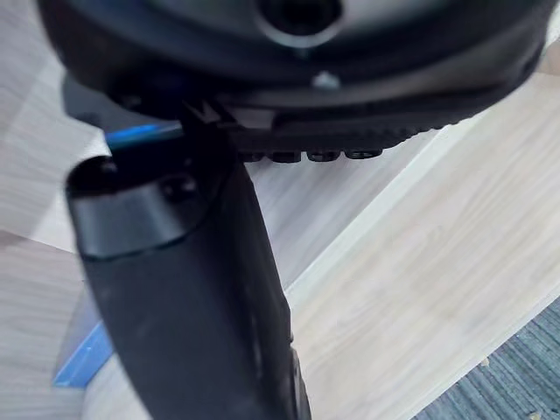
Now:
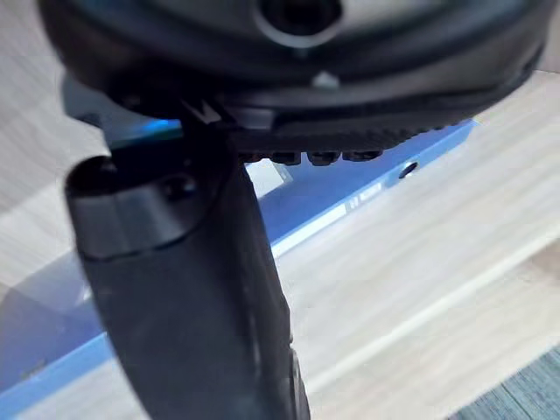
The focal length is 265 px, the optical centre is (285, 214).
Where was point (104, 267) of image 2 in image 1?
on the gripper
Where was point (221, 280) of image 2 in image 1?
on the gripper
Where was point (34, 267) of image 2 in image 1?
hidden
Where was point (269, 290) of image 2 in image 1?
on the gripper
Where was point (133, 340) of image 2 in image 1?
on the gripper
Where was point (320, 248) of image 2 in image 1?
hidden
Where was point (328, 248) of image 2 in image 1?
hidden
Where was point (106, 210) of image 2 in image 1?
on the gripper
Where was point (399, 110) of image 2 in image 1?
on the gripper
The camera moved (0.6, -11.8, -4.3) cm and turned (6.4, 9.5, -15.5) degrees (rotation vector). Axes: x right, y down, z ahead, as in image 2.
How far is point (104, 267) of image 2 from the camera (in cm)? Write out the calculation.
Same point in image 1: it moves with the camera, so can't triangulate
Depth: about 4.7 cm
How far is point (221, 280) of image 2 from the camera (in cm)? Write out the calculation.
Same point in image 1: it moves with the camera, so can't triangulate
Depth: about 5.2 cm
